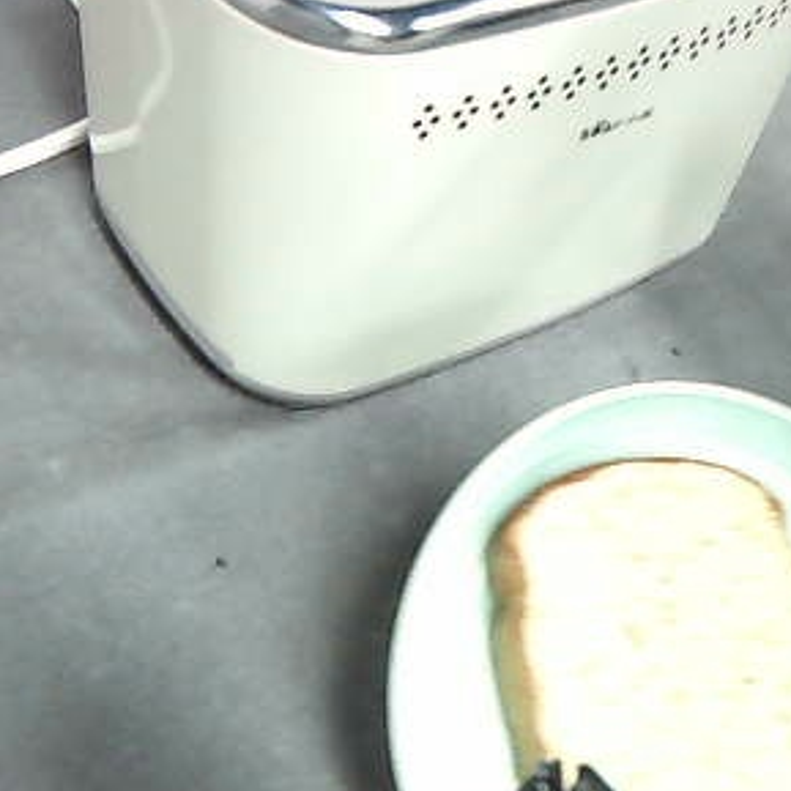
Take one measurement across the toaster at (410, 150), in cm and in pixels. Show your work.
Actual span ~ 24.9 cm
Edges: (91, 150), (754, 150)
Apparent span = 754 - 91 = 663 px
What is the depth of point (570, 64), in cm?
37.2
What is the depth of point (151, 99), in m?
0.387
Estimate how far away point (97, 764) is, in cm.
38.9
